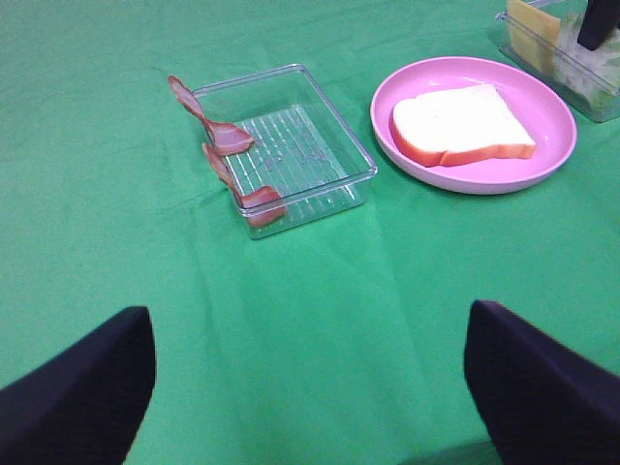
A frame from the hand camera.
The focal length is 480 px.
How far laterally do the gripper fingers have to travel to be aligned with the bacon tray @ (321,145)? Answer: right: 20 millimeters
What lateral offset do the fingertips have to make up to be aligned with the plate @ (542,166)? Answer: right: 242 millimeters
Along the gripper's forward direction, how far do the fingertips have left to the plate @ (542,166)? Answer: 366 millimeters
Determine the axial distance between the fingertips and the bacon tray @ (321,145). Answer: 415 millimeters
